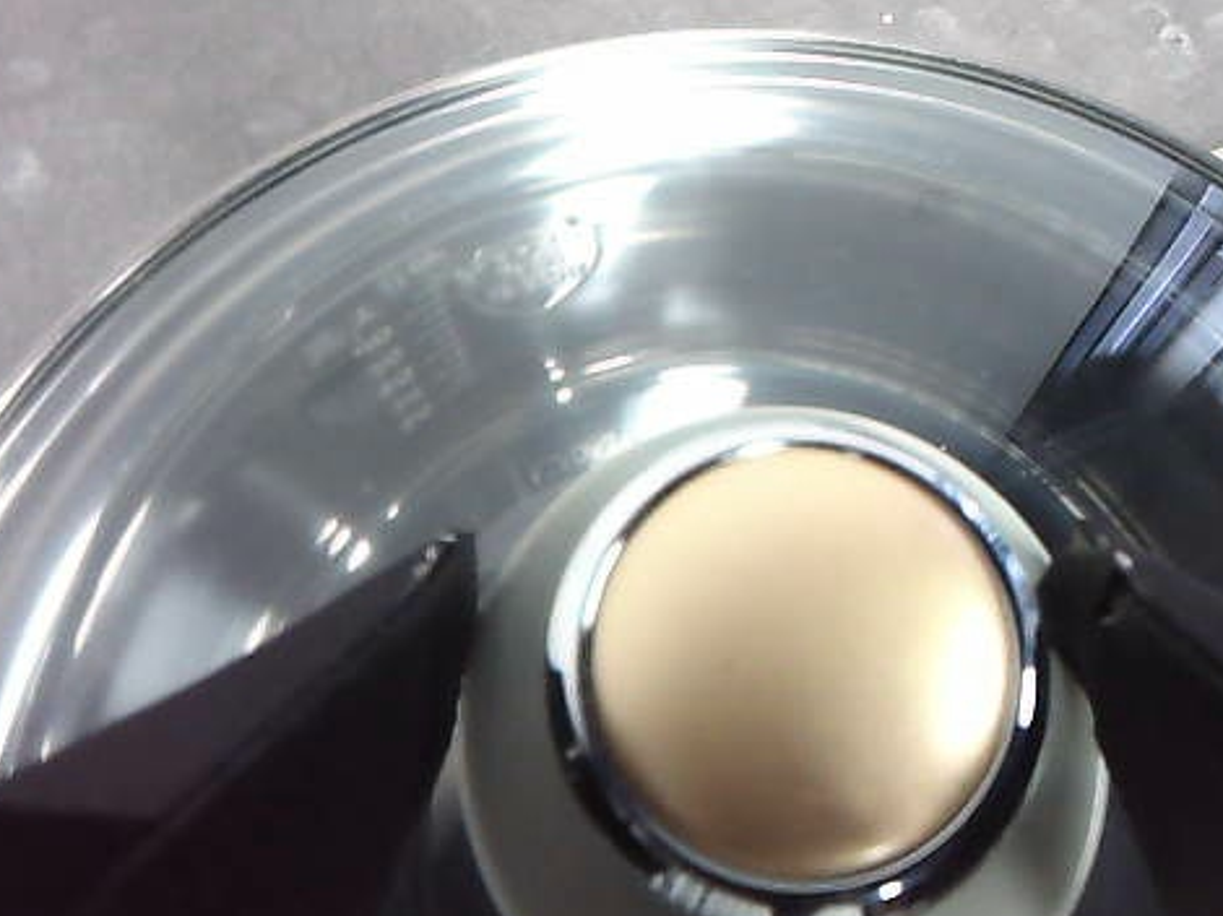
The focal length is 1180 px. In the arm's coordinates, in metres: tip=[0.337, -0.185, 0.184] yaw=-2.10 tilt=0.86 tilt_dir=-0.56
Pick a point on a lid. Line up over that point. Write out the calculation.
Lid: at (576, 253)
Spot straight below the gripper: (770, 565)
Offset right in the picture ≈ -0.034 m
Offset up in the picture ≈ 0.081 m
Picture right, in the arm's axes = (cos(yaw), sin(yaw)) = (cos(-2.10), sin(-2.10)) = (-0.505, -0.863)
Picture up, in the arm's axes = (-sin(yaw), cos(yaw)) = (0.863, -0.505)
Move = offset right × picture right + offset up × picture up = -0.034 × (-0.505, -0.863) + 0.081 × (0.863, -0.505) = (0.087, -0.012) m
Target = tip + move = (0.337, -0.185) + (0.087, -0.012) = (0.424, -0.197) m
Distance to move = √(0.087² + (-0.012)²) = 0.088 m
Lined up before the move (within 0.02 m)? 0.088 ≥ 0.02, so no
